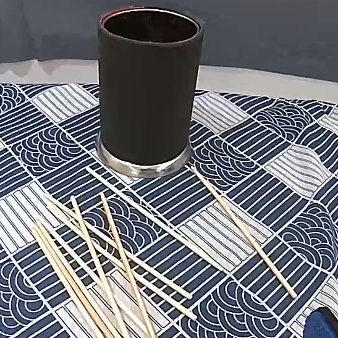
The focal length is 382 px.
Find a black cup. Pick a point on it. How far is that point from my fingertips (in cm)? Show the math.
Where the fingertips would meet: pixel (147, 303), depth ≈ 13.1 cm
Black cup: pixel (150, 92), depth ≈ 35.9 cm
Forward = object depth - fingertip depth = 35.9 - 13.1 = 22.8 cm
Right of the fingertips ≈ 0.2 cm
Down from the fingertips ≈ -14.2 cm
Total distance = √(forward² + right² + down²) = √(22.8² + 0.2² + (-14.2)²) = 26.9 cm
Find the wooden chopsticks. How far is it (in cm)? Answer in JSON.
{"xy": [110, 281], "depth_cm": 34.8}
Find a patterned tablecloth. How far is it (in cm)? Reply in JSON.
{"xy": [304, 185], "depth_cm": 43.8}
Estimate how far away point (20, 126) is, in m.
0.488
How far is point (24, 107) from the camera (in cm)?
51.9
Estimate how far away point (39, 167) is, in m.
0.439
